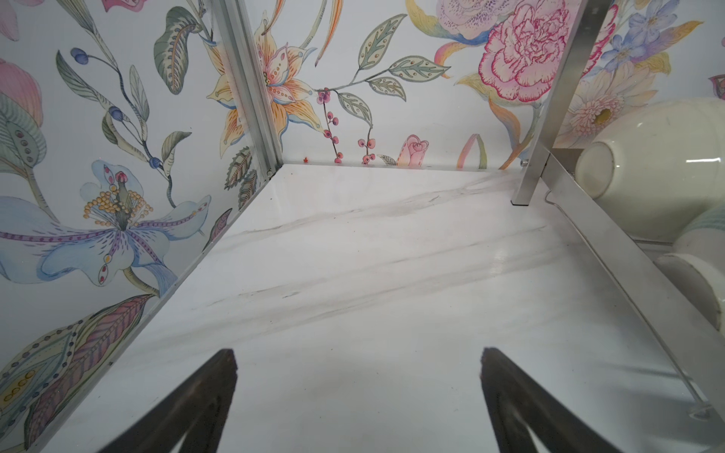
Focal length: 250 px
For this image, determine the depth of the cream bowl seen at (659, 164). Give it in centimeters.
19.2cm
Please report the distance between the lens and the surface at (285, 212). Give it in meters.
0.359m
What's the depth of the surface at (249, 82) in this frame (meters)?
0.424m
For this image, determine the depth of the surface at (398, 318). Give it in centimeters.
22.8cm
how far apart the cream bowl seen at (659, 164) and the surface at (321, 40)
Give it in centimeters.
41.6cm
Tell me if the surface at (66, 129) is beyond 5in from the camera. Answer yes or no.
Yes
